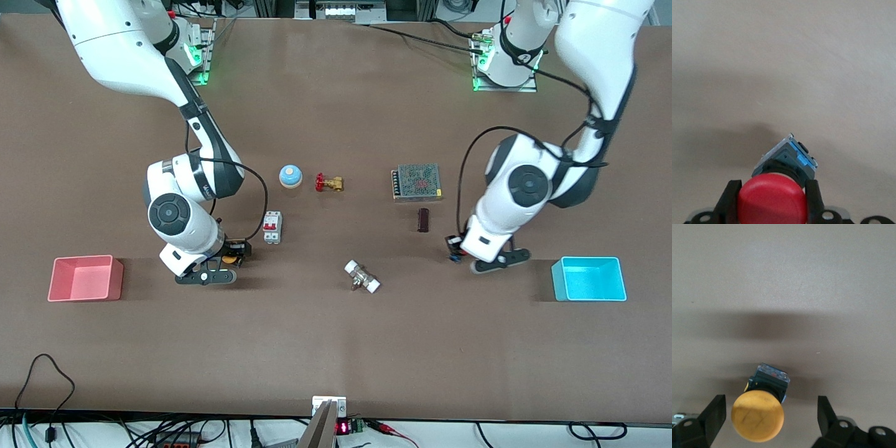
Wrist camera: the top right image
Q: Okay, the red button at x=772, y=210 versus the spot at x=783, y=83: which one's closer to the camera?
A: red button at x=772, y=210
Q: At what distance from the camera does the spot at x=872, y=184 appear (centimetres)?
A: 25.9
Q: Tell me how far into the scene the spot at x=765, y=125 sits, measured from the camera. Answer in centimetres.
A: 25.0
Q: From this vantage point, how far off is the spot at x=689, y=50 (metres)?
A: 0.239
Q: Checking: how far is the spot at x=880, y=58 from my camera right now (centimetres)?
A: 23.9
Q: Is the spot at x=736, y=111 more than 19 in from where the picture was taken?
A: no
